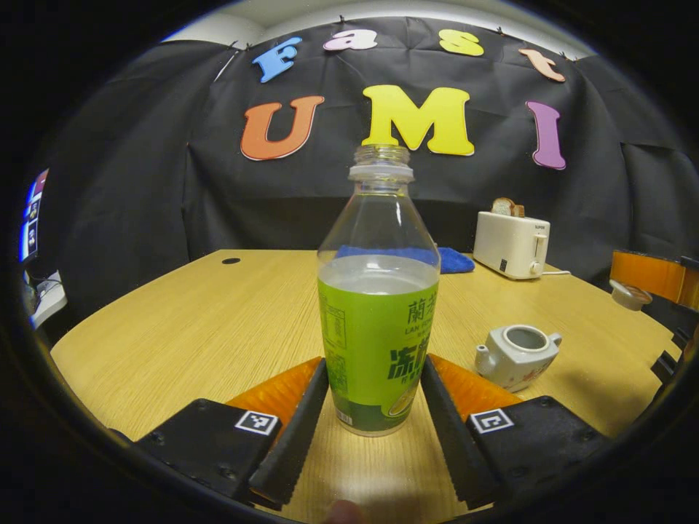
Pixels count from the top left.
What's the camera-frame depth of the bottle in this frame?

Approx. 93 mm

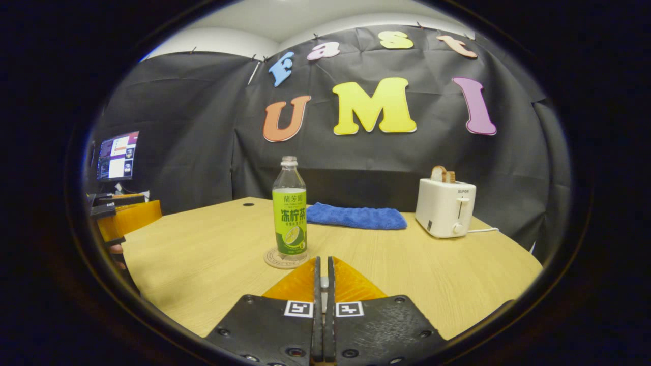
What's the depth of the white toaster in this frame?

Approx. 316 mm

